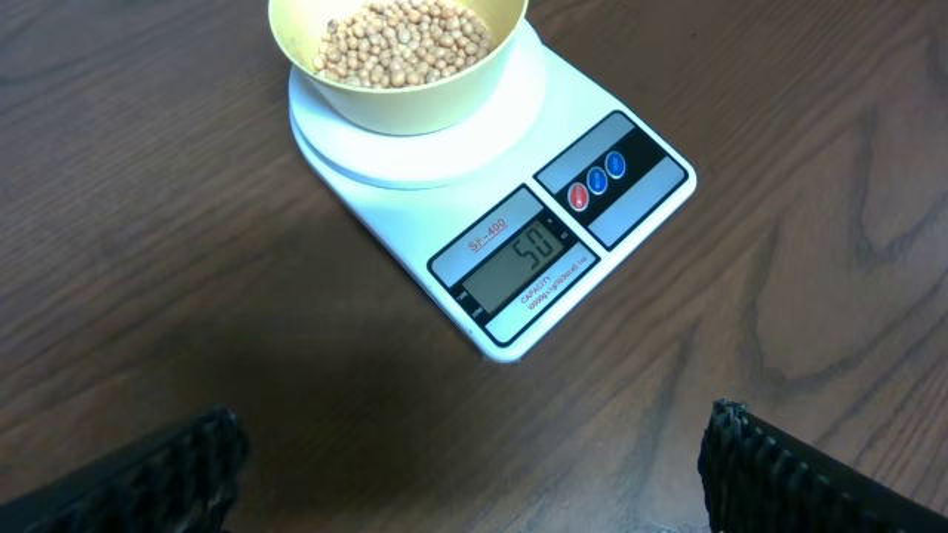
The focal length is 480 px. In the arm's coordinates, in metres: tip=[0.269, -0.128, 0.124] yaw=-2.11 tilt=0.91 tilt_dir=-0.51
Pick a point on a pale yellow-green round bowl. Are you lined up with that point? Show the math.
Pale yellow-green round bowl: pixel (402, 107)
Going straight down, the gripper lands at: (482, 473)
Error right in the image ≈ -0.035 m
Error up in the image ≈ 0.142 m
Image right, in the arm's axes = (cos(yaw), sin(yaw)) = (cos(-2.11), sin(-2.11)) = (-0.513, -0.858)
Image up, in the arm's axes = (-sin(yaw), cos(yaw)) = (0.858, -0.513)
Move = error right × image right + error up × image up = -0.035 × (-0.513, -0.858) + 0.142 × (0.858, -0.513) = (0.140, -0.043) m
Goal = tip + move = (0.269, -0.128) + (0.140, -0.043) = (0.409, -0.171) m
Distance to move = √(0.140² + (-0.043)²) = 0.146 m
Lined up (within 0.02 m)? 0.146 ≥ 0.02, so no
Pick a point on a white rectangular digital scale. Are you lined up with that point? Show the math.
White rectangular digital scale: pixel (630, 184)
Going straight down, the gripper lands at: (482, 473)
Error right in the image ≈ 0.076 m
Error up in the image ≈ 0.139 m
Image right, in the arm's axes = (cos(yaw), sin(yaw)) = (cos(-2.11), sin(-2.11)) = (-0.513, -0.858)
Image up, in the arm's axes = (-sin(yaw), cos(yaw)) = (0.858, -0.513)
Move = error right × image right + error up × image up = 0.076 × (-0.513, -0.858) + 0.139 × (0.858, -0.513) = (0.080, -0.137) m
Goal = tip + move = (0.269, -0.128) + (0.080, -0.137) = (0.349, -0.265) m
Distance to move = √(0.080² + (-0.137)²) = 0.159 m
Lined up (within 0.02 m)? 0.159 ≥ 0.02, so no
